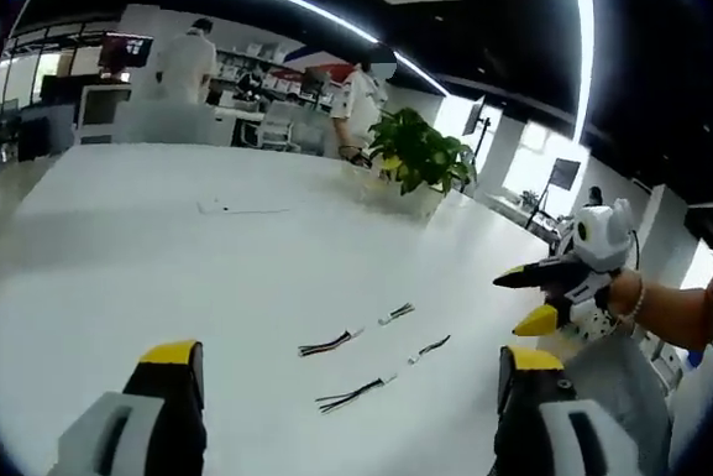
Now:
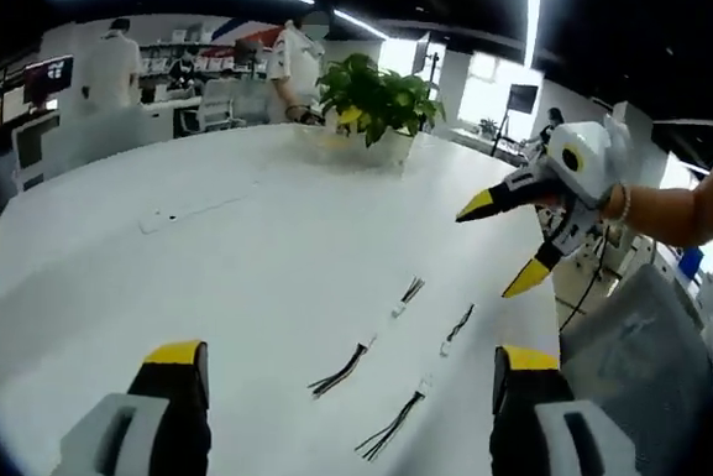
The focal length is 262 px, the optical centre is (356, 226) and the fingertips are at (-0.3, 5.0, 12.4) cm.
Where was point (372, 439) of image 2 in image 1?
[331, 399]
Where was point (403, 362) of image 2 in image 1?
[375, 357]
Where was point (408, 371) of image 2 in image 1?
[377, 364]
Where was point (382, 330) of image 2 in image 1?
[368, 328]
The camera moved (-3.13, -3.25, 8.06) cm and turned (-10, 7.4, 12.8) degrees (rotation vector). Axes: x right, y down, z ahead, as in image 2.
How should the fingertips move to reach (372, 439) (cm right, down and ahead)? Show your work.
Same point in image 1: (331, 399)
Lens distortion: too large to triangulate
Depth ≈ 15.0 cm
Right of the camera ≈ 1.2 cm
Down from the camera ≈ 16.2 cm
Offset = (right, down, depth) − fingertips = (1.2, 16.2, 15.0) − (-0.3, 5.0, 12.4) = (1.5, 11.2, 2.6) cm
Would closing now pinch that exact spot? no
